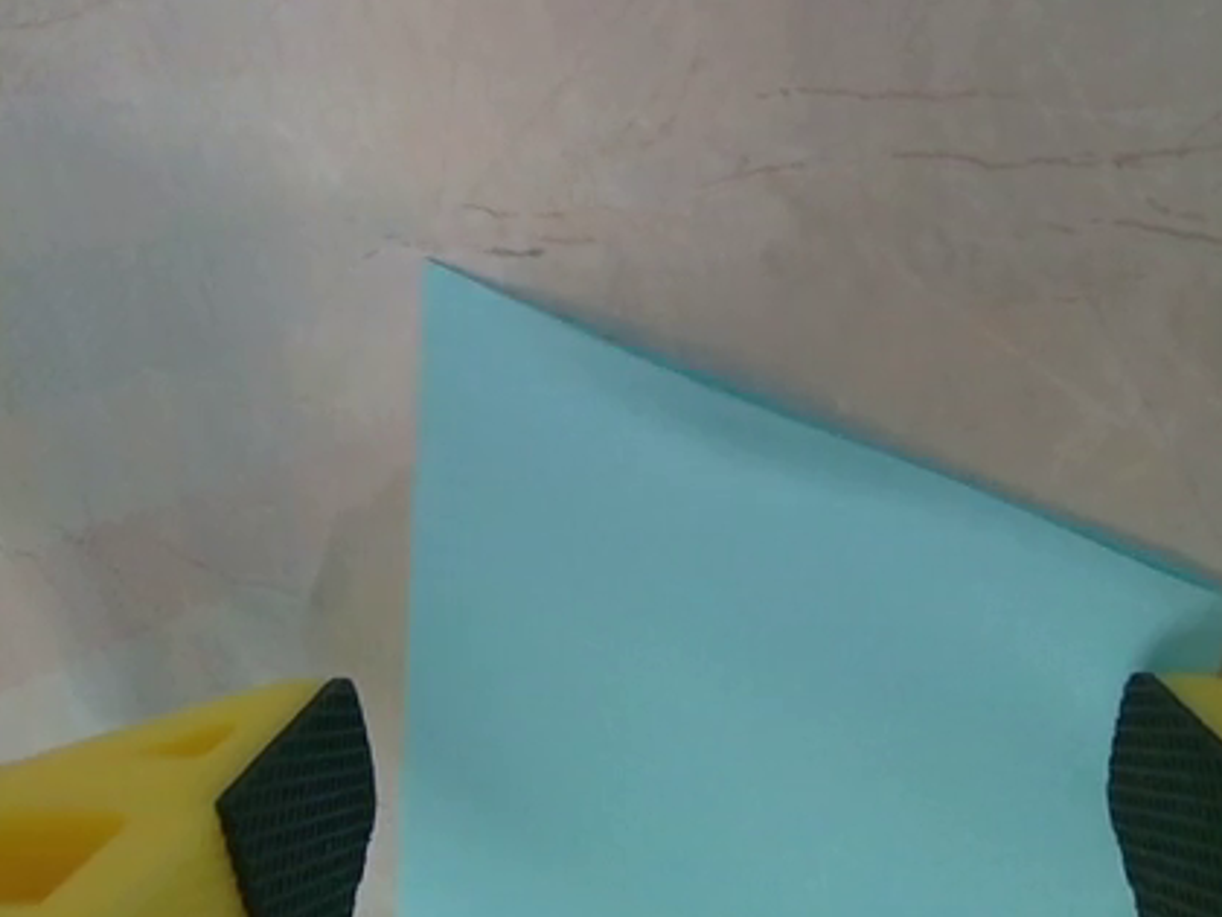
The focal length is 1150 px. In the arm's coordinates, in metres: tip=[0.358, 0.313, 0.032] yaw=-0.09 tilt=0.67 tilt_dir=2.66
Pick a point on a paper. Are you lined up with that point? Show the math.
Paper: at (737, 708)
Where the gripper would land if it went straight down: (863, 635)
Offset right in the image ~ -0.016 m
Offset up in the image ~ -0.013 m
Image right, in the arm's axes = (cos(yaw), sin(yaw)) = (cos(-0.09), sin(-0.09)) = (0.996, -0.090)
Image up, in the arm's axes = (-sin(yaw), cos(yaw)) = (0.090, 0.996)
Move = offset right * image right + offset up * image up = -0.016 * (0.996, -0.090) + (-0.013) * (0.090, 0.996) = (-0.017, -0.012) m
Goal = tip + move = (0.358, 0.313) + (-0.017, -0.012) = (0.341, 0.301) m
Distance to move = sqrt((-0.017)**2 + (-0.012)**2) = 0.021 m
Lined up (within 0.02 m)? 0.021 >= 0.02, so no
